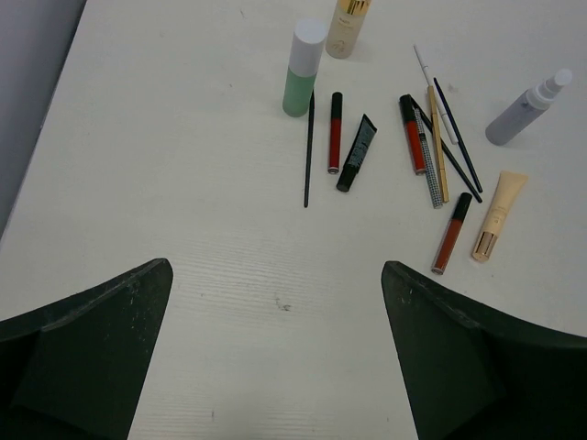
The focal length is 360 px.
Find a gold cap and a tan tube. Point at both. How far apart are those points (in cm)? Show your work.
Gold cap: pixel (481, 252), depth ≈ 38.6 cm
Tan tube: pixel (510, 183), depth ≈ 42.0 cm
Gap across the image ≈ 9.5 cm
Depth gap = 42.0 - 38.6 = 3.4 cm
Straight-line distance = sqrt(gap across the image^2 + depth gap^2) = sqrt(9.5^2 + 3.4^2) = 10.1 cm
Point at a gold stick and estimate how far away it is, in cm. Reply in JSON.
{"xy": [438, 155], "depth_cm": 42.1}
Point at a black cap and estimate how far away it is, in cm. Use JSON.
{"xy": [465, 197], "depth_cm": 40.5}
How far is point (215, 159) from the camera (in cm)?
39.8
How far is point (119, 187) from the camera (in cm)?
37.7
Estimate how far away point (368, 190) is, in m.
0.41
